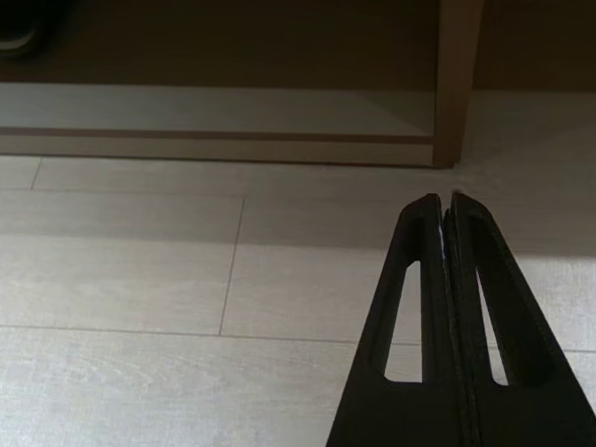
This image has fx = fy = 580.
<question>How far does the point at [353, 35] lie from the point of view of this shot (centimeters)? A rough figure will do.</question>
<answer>82 centimeters</answer>
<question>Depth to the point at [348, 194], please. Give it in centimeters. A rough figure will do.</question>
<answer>80 centimeters</answer>
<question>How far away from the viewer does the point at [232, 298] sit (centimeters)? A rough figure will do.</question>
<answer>77 centimeters</answer>
